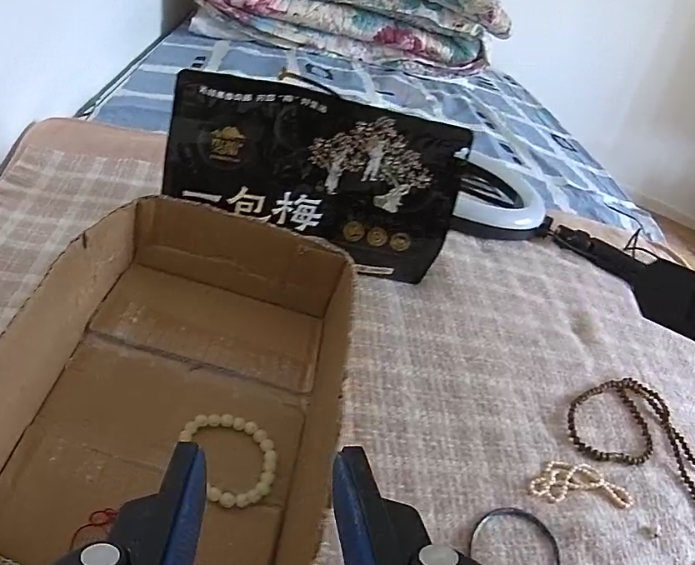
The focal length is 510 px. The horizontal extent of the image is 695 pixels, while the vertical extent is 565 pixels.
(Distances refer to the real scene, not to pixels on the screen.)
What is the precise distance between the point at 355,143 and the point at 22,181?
1.036 ft

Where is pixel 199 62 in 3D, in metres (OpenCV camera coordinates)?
(-0.261, -0.418, 0.875)

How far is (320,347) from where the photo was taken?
355 millimetres

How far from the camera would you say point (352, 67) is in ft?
3.438

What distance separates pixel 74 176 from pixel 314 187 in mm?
246

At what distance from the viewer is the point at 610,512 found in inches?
12.29

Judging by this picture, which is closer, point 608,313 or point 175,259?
point 175,259

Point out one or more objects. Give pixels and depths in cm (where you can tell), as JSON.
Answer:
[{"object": "long brown bead necklace", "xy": [648, 446]}, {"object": "thin dark bangle", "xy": [512, 540]}, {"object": "open cardboard box", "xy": [62, 293], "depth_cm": 26.9}, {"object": "small pearl strand", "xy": [580, 484]}, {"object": "pink checked blanket", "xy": [474, 344], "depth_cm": 41.1}, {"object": "cream bead bracelet", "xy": [245, 463]}]

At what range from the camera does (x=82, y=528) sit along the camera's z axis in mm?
207

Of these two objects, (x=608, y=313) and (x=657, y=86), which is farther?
(x=657, y=86)

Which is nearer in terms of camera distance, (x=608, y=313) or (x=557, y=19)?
(x=608, y=313)

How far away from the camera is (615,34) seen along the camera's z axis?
150.6 cm

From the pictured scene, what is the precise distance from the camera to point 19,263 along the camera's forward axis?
341 millimetres

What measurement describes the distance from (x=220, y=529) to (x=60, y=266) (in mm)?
175

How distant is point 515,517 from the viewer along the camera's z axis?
29.3 centimetres

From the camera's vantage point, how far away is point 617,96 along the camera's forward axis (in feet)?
5.425

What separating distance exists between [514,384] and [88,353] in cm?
31.3

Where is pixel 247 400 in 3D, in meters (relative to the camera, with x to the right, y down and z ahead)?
(-0.060, 0.071, 0.302)
